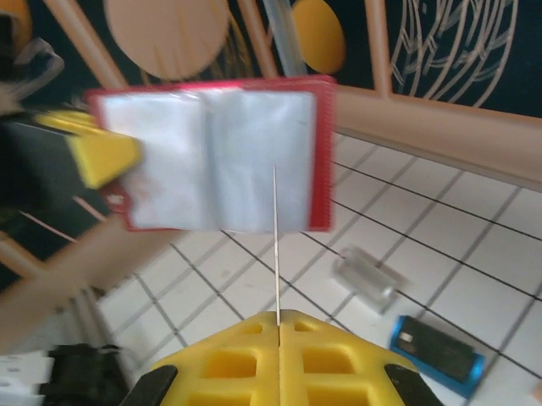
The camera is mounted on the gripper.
**Need depth of pixel [113, 153] from the camera. Report lengths in cm. A rough figure will do. Format: JSON**
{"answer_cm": 21}

**Check which of pixel [442, 17] and pixel [436, 352] is farther from the camera. Format: JSON**
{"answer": "pixel [442, 17]"}

**Can you see whether pixel [386, 106] or pixel [146, 145] is farther from the camera? Format: JSON**
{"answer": "pixel [386, 106]"}

